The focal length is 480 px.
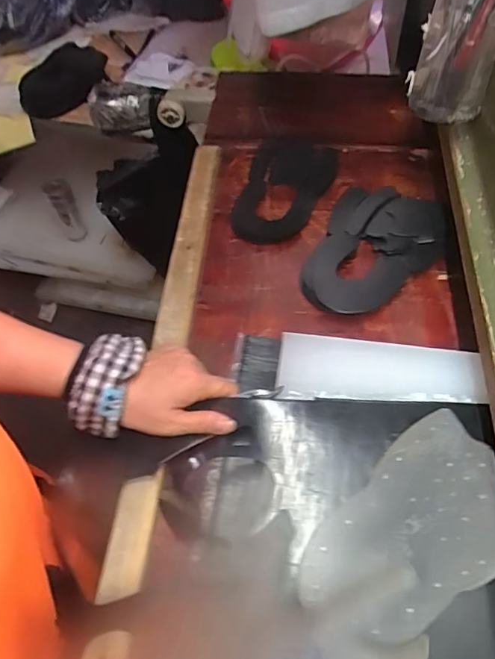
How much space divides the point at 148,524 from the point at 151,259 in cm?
86.2

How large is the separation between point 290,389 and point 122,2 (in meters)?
1.18

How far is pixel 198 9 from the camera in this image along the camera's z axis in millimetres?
1124

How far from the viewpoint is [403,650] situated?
0.31m

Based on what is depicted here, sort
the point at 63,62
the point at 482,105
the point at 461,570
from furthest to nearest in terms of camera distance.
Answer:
the point at 63,62
the point at 482,105
the point at 461,570

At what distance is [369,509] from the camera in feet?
1.21

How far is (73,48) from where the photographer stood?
1.04m

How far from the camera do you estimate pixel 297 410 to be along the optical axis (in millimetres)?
439

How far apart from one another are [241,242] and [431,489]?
0.36 m

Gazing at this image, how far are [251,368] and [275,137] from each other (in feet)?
1.23

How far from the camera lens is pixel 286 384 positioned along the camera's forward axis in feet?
1.47

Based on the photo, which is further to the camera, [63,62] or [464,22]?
[63,62]

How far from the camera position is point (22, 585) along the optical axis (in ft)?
0.87

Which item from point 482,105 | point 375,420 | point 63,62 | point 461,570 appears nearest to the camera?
point 461,570

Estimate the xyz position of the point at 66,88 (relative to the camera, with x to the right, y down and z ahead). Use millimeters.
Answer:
(-366, -492, 1003)

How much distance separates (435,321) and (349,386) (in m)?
0.16

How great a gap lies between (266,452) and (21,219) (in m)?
1.31

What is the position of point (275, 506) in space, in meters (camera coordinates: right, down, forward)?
(0.024, 0.145, 0.399)

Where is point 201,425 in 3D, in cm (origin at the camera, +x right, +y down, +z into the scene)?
(-3.9, 8.3, 42.7)

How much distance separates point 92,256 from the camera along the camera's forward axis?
1.42 metres

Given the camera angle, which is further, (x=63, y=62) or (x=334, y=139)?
(x=63, y=62)

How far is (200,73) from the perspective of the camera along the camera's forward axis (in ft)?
3.48

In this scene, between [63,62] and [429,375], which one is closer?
[429,375]
